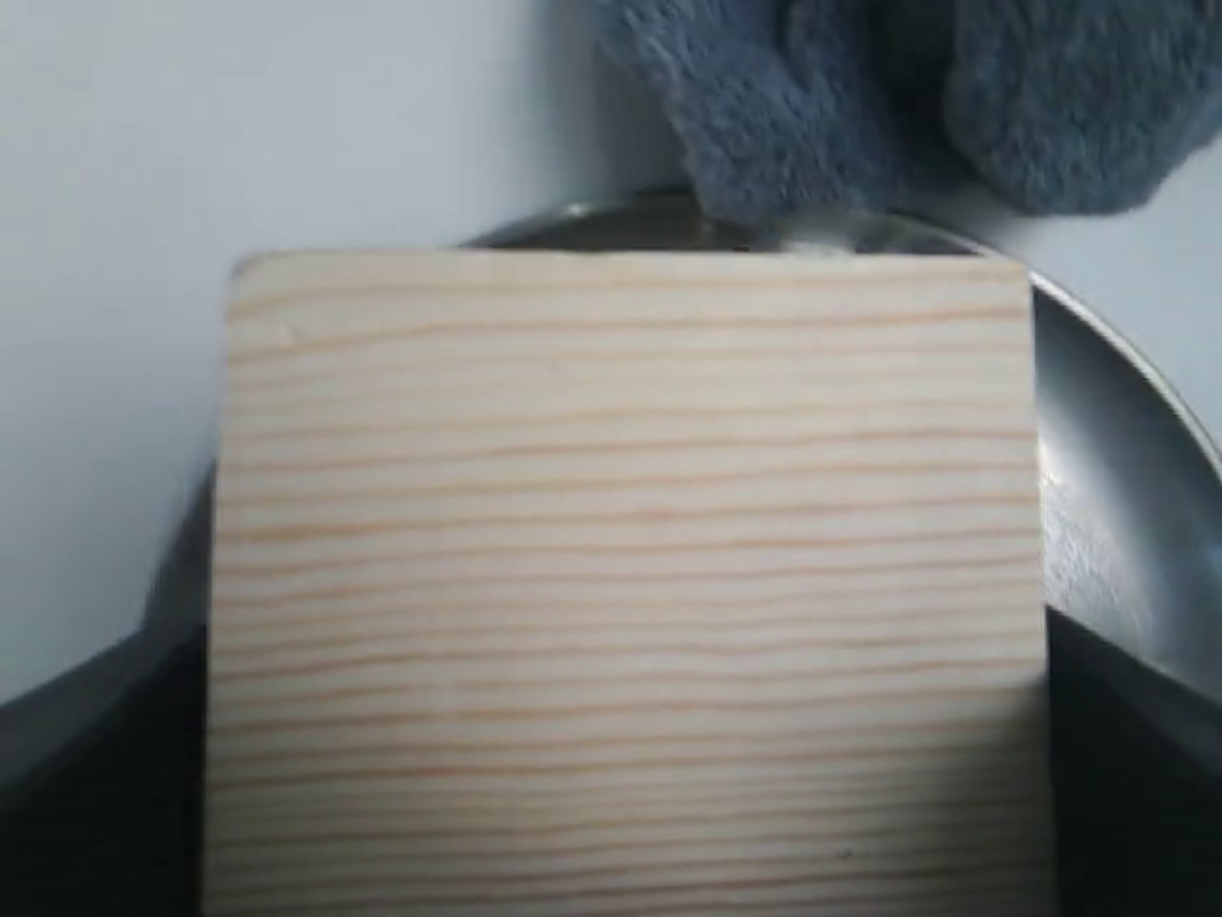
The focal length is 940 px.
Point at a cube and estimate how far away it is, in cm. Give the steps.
Location: (631, 593)
Endpoints: (212, 583), (1039, 583)
Apparent size = 1039 − 212 = 827 px
True size ≈ 7.0 cm
Distance = focal length × true size ÷ apparent size = 940 × 7.0 ÷ 827 = 8.0 cm
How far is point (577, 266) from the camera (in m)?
0.082
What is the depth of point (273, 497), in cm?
7.8
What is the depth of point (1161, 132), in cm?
17.0
